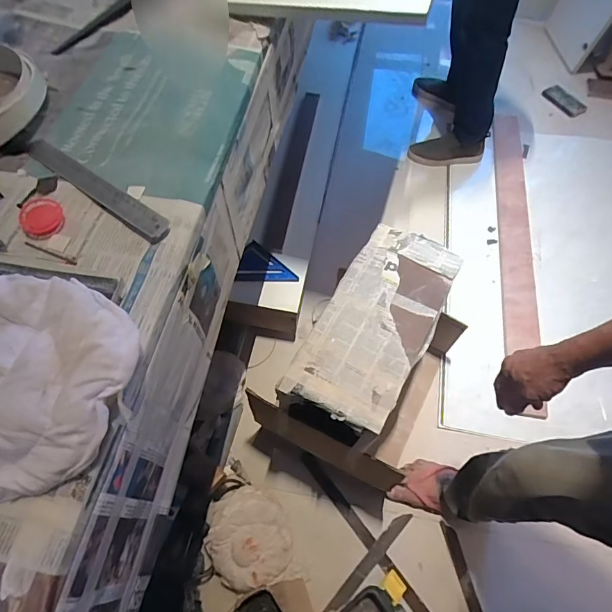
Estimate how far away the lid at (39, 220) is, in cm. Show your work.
Edges: (18, 218), (65, 218)
Actual size ≈ 5.0 cm
Apparent size = 65 − 18 = 47 px
Focal length ≈ 410 px
Depth = focal length × actual size ÷ apparent size = 410 × 5.0 ÷ 47 = 43.6 cm
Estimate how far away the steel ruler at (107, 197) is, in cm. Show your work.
Edges: (32, 142), (166, 237)
Actual size ≈ 18.8 cm
Apparent size = √((166 − 32)² + (237 − 142)²) = 164 px
Depth = focal length × actual size ÷ apparent size = 410 × 18.8 ÷ 164 = 47.0 cm
